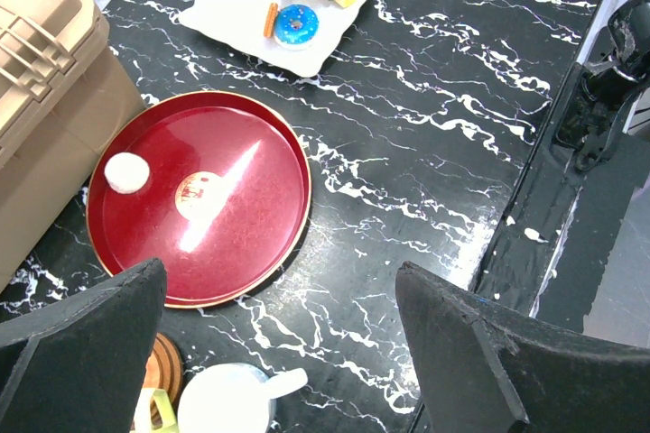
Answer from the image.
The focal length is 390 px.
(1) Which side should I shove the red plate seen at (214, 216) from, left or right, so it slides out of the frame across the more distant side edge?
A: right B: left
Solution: B
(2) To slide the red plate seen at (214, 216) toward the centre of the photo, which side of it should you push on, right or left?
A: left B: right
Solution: A
